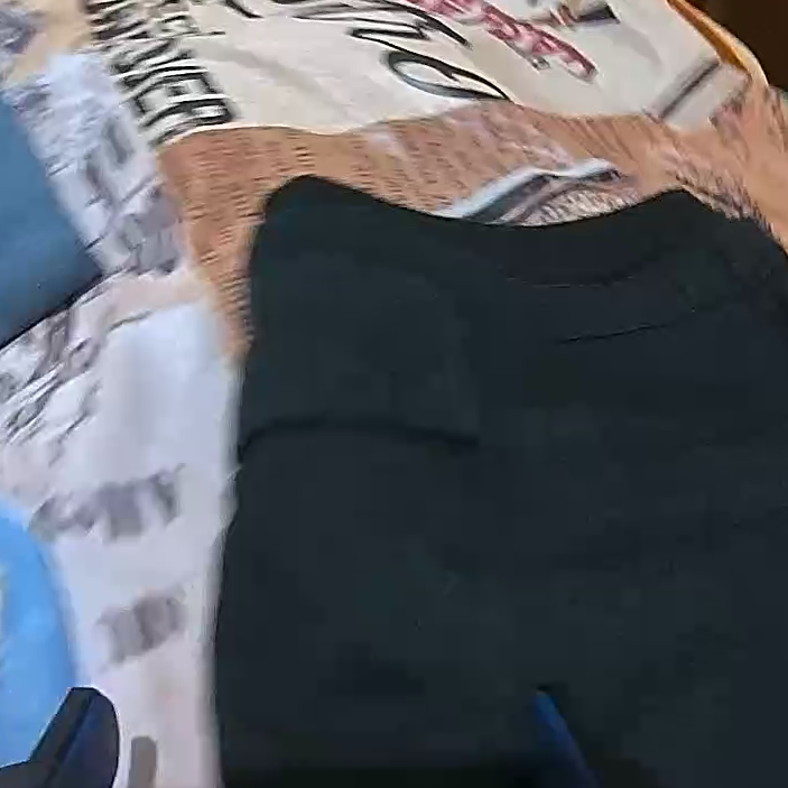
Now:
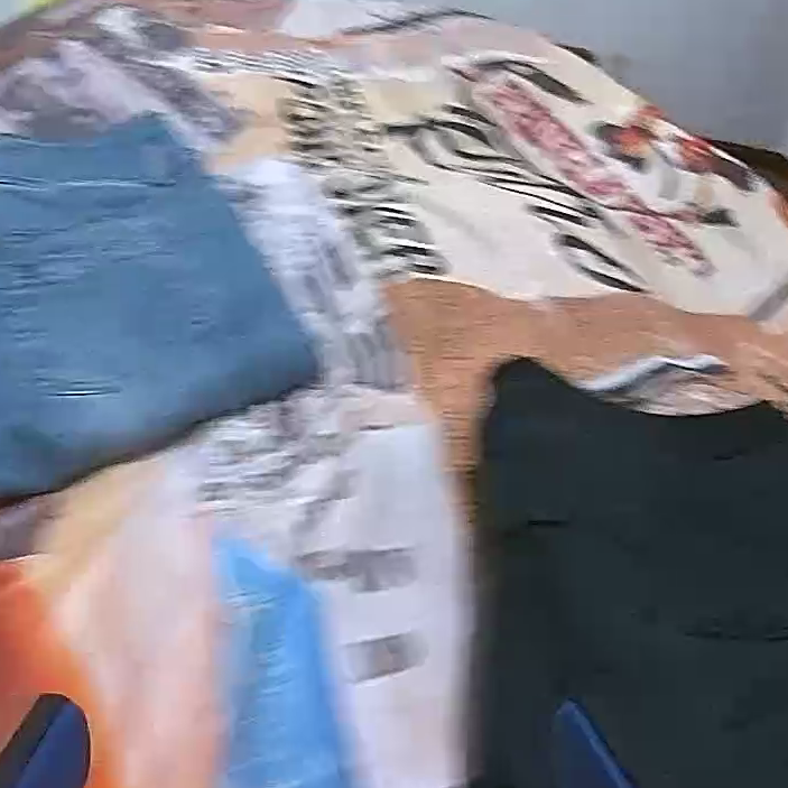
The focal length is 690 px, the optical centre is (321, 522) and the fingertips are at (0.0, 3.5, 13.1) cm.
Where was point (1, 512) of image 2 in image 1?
out of view
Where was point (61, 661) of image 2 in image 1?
out of view
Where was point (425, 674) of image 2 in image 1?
[186, 642]
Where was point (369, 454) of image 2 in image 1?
[117, 356]
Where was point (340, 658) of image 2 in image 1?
[94, 636]
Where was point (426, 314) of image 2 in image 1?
[212, 171]
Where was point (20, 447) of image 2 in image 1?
out of view
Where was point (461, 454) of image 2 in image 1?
[241, 331]
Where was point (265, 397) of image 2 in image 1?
[43, 314]
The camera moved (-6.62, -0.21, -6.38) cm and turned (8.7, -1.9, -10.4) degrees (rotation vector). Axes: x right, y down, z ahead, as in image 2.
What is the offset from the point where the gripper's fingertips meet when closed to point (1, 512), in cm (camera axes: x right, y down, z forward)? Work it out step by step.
Same point in image 1: out of view, so can't triangulate
Estimated depth ≈ 32.0 cm
Right of the camera ≈ -16.1 cm
Down from the camera ≈ -0.5 cm
From the fingertips = (right, down, depth) − fingertips = (-16.1, -0.5, 32.0) − (0.0, 3.5, 13.1) = (-16.1, -4.0, 18.9) cm
If I closed now, would that point be between the fingertips? no
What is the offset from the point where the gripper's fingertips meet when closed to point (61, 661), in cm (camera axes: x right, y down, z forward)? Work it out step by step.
Same point in image 1: out of view, so can't triangulate
Estimated depth ≈ 26.1 cm
Right of the camera ≈ -10.5 cm
Down from the camera ≈ 5.7 cm
From the fingertips = (right, down, depth) − fingertips = (-10.5, 5.7, 26.1) − (0.0, 3.5, 13.1) = (-10.5, 2.2, 13.0) cm
If I closed now, would that point be between the fingertips? no
